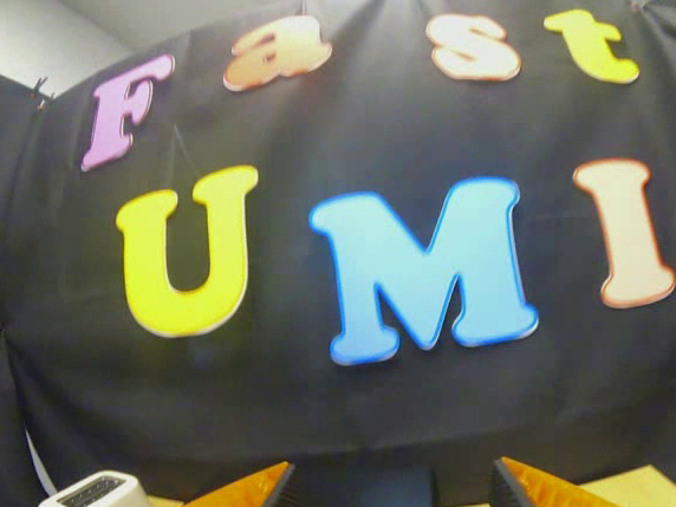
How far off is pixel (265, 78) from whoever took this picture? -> 675 millimeters.
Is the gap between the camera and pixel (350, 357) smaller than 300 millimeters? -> No.
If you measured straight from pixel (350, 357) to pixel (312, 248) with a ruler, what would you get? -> 210 millimeters.
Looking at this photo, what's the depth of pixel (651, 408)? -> 460 millimeters.
